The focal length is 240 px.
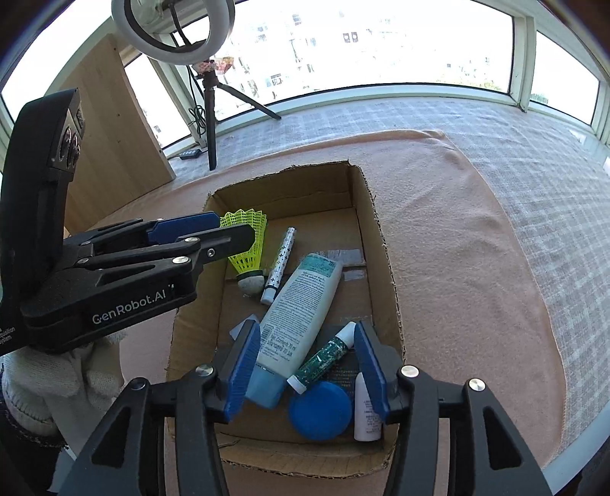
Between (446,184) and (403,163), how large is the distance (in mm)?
69

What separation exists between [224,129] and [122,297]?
55.0cm

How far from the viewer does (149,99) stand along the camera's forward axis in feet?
1.251

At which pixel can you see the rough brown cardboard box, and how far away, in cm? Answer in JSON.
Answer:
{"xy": [385, 267], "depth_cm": 16.2}

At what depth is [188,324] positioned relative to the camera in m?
0.189

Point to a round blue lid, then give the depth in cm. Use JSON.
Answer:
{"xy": [319, 416], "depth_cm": 15.0}

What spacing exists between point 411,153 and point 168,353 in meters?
0.430

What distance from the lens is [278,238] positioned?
270mm

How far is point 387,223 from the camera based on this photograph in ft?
0.826

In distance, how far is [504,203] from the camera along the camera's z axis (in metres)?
0.226

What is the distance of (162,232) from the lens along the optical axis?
0.472ft

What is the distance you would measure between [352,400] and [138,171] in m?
0.582

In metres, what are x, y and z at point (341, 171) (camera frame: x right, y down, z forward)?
(0.037, -0.097, 0.229)

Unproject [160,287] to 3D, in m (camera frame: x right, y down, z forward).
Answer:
(-0.058, 0.009, 0.081)

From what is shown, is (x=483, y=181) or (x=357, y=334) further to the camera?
(x=483, y=181)

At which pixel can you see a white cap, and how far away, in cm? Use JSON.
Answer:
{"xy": [347, 333], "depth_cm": 17.3}

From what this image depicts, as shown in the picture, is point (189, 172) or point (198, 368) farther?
point (189, 172)

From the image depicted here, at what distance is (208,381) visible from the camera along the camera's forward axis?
0.069 m

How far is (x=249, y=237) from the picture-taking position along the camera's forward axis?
0.152 meters

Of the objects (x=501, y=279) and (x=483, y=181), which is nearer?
(x=501, y=279)
